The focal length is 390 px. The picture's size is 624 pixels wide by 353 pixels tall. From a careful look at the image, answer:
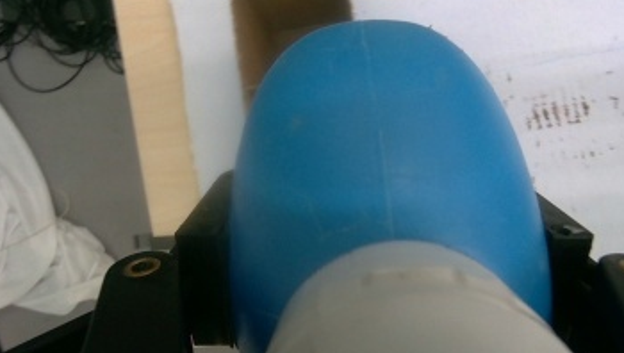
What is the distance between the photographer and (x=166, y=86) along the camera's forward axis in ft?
1.734

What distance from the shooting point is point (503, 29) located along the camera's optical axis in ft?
1.472

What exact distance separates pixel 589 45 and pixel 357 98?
1.626 ft

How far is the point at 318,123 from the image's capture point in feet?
0.254

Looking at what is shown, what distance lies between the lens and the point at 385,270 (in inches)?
2.39

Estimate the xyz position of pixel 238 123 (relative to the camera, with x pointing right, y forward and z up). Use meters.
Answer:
(-0.095, 0.505, 0.068)

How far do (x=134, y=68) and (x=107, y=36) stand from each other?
838mm

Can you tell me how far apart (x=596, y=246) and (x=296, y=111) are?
51.3 cm

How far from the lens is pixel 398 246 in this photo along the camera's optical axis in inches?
2.61

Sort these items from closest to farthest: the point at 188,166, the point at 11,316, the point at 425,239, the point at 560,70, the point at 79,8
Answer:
the point at 425,239 → the point at 560,70 → the point at 188,166 → the point at 79,8 → the point at 11,316

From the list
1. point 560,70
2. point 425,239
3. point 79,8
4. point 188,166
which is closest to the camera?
point 425,239

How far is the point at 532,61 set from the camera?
446 mm

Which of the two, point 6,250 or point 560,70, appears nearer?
point 560,70

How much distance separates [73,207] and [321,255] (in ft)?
4.753

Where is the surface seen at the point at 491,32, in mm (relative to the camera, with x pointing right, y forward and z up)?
(213, 451, 171)

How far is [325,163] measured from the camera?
7.4 cm

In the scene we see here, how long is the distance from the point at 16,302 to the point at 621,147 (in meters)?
1.637

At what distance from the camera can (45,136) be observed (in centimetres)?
129.3

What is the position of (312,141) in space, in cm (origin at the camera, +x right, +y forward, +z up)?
(0.0, 7.6, 0.7)

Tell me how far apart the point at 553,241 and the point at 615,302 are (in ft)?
0.053

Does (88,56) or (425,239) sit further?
(88,56)

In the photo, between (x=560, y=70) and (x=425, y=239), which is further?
(x=560, y=70)

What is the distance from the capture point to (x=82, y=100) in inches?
49.86
